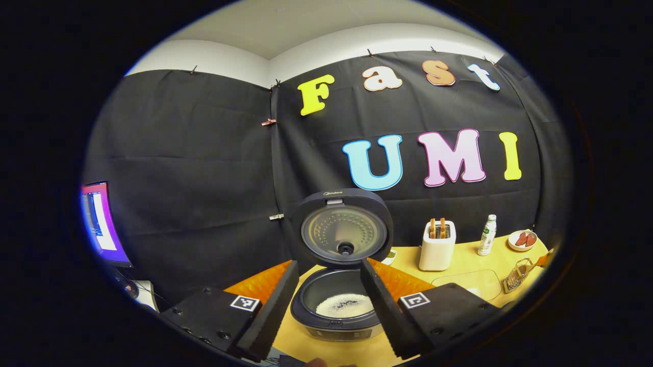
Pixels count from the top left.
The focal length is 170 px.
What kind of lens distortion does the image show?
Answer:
The image shows fisheye distortion, with a round view surrounded by black.
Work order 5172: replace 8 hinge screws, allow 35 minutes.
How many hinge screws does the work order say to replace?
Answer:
It says to replace 8 hinge screws.
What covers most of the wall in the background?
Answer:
Black fabric covers most of the wall.
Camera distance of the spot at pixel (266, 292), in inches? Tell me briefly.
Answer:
It's about 3.1 inches away.
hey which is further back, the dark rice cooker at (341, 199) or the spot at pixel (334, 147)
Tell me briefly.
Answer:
I think the spot at pixel (334, 147).
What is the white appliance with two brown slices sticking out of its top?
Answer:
It is a toaster.
